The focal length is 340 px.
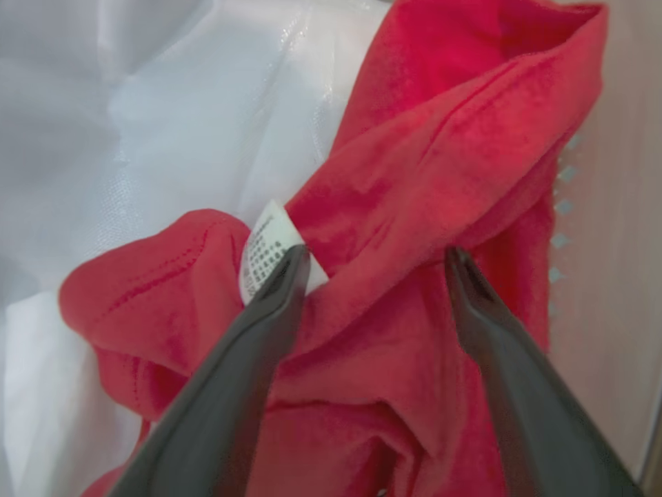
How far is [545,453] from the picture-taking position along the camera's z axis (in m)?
0.052

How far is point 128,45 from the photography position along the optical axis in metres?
0.170

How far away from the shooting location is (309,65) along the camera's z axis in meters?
0.178

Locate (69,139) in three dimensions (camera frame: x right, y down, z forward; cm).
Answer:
(-12.0, -5.1, 16.3)

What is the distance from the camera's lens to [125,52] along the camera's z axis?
0.561 feet

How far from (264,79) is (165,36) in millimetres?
52

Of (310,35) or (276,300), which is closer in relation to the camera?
(276,300)

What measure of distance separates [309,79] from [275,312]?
14.2 cm

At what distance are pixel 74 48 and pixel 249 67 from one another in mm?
77

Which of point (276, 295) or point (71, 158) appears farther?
point (71, 158)

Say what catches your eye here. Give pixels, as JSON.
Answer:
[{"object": "clothing", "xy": [423, 158]}, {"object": "small printed label", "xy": [267, 248]}]

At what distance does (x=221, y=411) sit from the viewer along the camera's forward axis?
64 millimetres

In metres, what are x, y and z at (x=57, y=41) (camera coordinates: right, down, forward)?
(-0.119, -0.090, 0.152)

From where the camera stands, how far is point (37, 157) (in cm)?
15.4

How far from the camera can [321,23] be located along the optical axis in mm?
174

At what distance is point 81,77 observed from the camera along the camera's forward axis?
0.538ft

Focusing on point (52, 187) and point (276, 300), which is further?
point (52, 187)
